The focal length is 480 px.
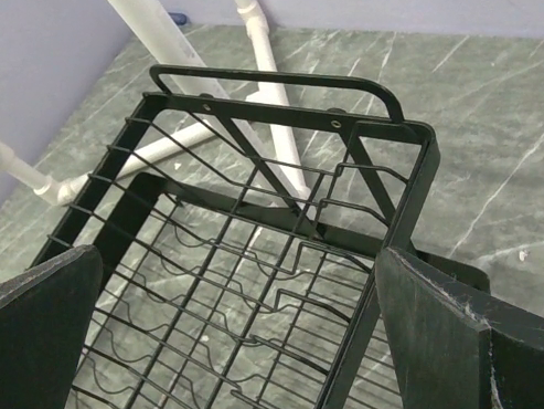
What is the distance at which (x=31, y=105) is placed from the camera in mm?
822

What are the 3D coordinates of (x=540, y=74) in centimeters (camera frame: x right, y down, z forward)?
(27.9, -13.5, 50.3)

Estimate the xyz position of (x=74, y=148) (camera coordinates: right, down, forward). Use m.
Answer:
(-0.337, -0.095, 0.801)

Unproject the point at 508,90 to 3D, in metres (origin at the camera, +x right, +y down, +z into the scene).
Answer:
(0.249, -0.121, 0.510)

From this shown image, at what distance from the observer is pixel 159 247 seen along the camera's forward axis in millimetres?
602

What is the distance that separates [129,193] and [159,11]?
309 mm

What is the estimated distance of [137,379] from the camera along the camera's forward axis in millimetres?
515

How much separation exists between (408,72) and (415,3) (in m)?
0.085

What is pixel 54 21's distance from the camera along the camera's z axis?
820 millimetres

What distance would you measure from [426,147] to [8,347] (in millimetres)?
184

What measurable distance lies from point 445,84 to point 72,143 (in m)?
0.605

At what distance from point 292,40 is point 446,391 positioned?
2.194ft

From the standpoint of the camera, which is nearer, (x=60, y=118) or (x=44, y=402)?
(x=44, y=402)

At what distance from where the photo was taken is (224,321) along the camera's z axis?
0.509 m

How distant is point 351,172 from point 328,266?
116 millimetres

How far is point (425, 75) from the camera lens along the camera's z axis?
56.6 centimetres

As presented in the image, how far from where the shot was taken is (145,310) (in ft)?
1.836

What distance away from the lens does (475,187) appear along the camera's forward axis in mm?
469

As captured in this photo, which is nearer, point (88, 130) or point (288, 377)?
point (288, 377)

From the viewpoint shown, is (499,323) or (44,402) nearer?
(499,323)

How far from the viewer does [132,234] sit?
0.592 m

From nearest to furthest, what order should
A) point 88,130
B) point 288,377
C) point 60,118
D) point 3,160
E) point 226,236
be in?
point 288,377
point 226,236
point 3,160
point 88,130
point 60,118

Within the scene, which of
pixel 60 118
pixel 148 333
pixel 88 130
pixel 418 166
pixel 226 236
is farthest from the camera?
pixel 60 118
